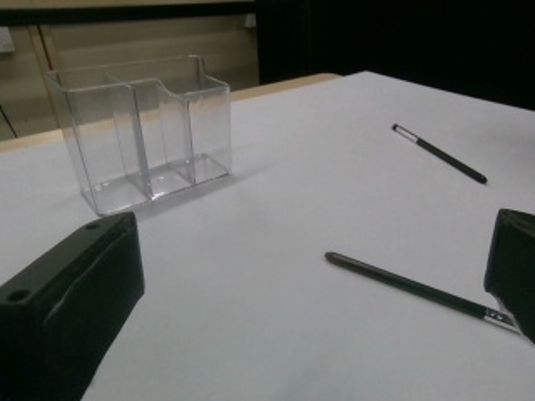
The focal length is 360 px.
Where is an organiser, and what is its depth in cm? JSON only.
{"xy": [142, 112], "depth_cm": 26.7}
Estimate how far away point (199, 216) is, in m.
0.292
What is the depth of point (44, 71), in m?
1.286
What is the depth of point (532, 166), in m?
0.389
